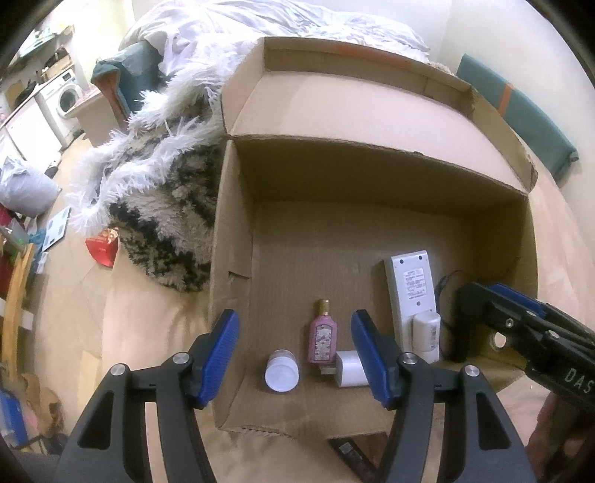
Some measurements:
How much depth separates the surface at 225,304 from the surface at 168,99? I need it in m. Roughly is fine. Return JSON.
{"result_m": 0.04}
How much depth separates the surface at 318,156 from the surface at 301,224? I need it in m. Roughly is fine. Return JSON.
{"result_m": 0.08}
what depth is the surface at 117,204 at
I need it in m. Roughly is fine. Return JSON.
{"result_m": 0.18}
Of the surface at 234,294 and the surface at 391,263, which has the smaller depth? Return JSON.
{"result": "surface at 234,294"}
